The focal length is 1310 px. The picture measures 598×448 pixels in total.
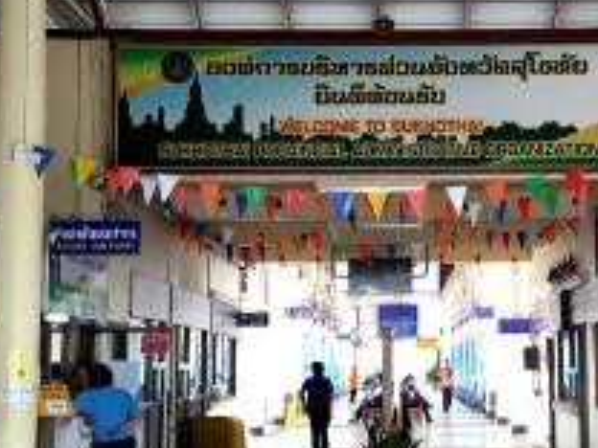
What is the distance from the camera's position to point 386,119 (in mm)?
11383

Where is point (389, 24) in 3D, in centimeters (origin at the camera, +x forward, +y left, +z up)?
(1266, -88, 193)

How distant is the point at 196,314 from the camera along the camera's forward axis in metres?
17.6

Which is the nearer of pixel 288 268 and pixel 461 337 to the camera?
pixel 288 268

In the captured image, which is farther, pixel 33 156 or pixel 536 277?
pixel 536 277

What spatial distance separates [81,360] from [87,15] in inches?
126

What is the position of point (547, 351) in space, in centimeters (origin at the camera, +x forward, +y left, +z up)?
(1928, -369, -190)

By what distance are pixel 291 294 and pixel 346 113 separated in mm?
18601

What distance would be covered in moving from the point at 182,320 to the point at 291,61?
5760mm

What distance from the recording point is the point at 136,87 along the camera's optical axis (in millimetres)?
11526

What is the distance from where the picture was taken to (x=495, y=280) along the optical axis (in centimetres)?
2891

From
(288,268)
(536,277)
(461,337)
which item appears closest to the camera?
(536,277)

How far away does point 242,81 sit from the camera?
11474mm

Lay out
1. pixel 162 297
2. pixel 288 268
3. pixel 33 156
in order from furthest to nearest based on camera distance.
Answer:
pixel 288 268, pixel 162 297, pixel 33 156

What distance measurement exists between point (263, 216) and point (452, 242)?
174 inches

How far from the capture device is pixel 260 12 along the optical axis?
13.3m

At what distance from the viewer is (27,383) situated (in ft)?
31.9

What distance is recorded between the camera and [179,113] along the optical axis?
11.5m

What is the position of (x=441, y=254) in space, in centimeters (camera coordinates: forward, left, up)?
(2045, -223, -47)

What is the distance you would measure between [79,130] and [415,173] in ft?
9.77

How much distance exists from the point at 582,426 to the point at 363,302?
26157 mm

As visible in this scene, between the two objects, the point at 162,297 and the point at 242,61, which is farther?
the point at 162,297

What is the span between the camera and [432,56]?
37.3 ft
